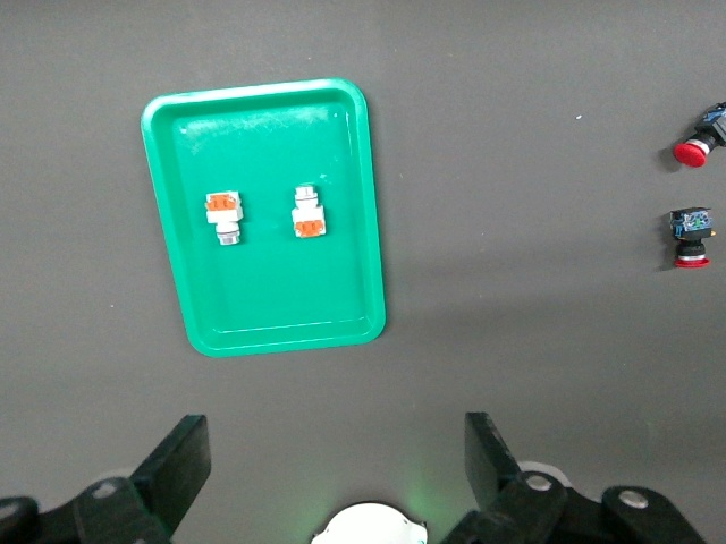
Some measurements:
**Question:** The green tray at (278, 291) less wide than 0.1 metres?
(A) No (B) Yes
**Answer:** A

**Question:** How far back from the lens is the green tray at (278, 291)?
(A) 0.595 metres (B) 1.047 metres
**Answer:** A

